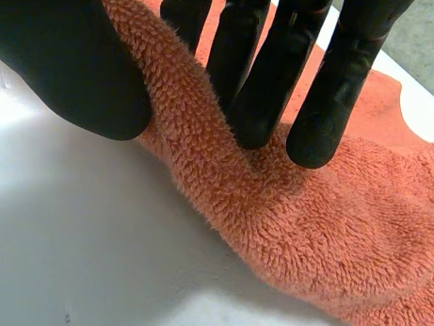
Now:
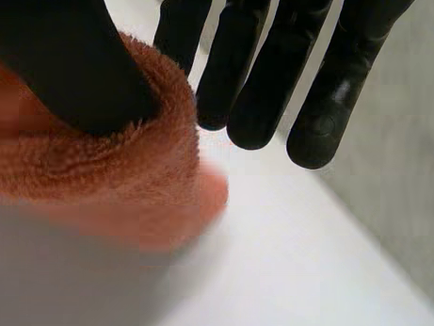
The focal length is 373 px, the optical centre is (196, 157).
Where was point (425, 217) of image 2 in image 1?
out of view
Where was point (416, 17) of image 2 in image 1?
out of view
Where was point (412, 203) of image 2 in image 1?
out of view
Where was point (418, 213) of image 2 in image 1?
out of view
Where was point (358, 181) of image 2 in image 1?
out of view
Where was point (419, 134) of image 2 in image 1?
out of view
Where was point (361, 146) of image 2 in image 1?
out of view
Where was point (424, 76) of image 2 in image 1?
out of view
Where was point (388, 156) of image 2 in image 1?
out of view
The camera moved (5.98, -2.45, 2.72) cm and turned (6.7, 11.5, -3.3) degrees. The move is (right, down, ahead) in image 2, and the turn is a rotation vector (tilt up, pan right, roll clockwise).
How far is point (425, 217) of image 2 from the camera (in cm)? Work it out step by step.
Match in image 1: out of view, so can't triangulate
Depth ≈ 55.2 cm
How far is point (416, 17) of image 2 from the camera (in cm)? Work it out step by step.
Match in image 1: out of view, so can't triangulate
Depth ≈ 52.1 cm
